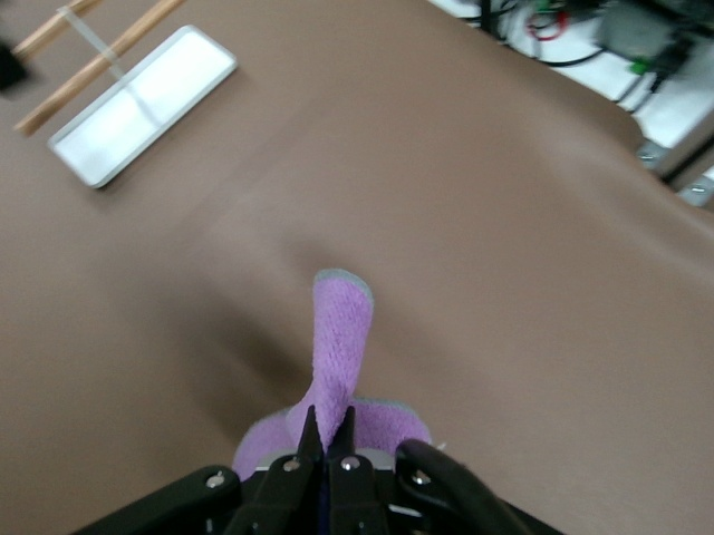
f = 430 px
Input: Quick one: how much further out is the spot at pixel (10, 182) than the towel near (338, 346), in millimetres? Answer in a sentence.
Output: The spot at pixel (10, 182) is farther by 370 mm.
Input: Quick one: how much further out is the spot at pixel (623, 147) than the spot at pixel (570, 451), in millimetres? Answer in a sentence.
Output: The spot at pixel (623, 147) is farther by 85 mm.
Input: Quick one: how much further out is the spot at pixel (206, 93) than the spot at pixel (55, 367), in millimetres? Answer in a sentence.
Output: The spot at pixel (206, 93) is farther by 99 mm.
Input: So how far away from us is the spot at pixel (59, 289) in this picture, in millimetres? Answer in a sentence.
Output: It's 486 mm away.
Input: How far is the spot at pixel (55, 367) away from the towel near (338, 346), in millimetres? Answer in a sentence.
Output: That's roughly 432 mm.
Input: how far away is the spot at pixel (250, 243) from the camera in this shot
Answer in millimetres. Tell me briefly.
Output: Looks like 480 mm.
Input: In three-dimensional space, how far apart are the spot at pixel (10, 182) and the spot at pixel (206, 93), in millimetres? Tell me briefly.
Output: 272 mm or so.
